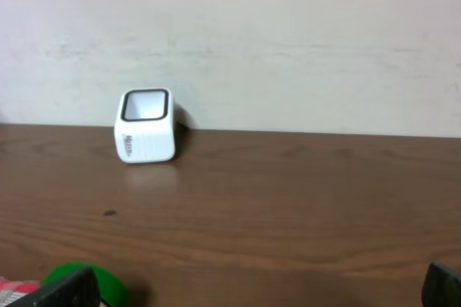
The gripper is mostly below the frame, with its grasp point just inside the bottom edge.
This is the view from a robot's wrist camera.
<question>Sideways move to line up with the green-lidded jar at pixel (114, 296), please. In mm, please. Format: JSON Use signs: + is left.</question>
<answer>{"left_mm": 110}</answer>
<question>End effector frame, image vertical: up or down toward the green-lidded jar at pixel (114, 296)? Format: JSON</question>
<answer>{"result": "down"}</answer>
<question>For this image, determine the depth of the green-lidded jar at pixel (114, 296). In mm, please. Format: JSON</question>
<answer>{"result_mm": 247}</answer>
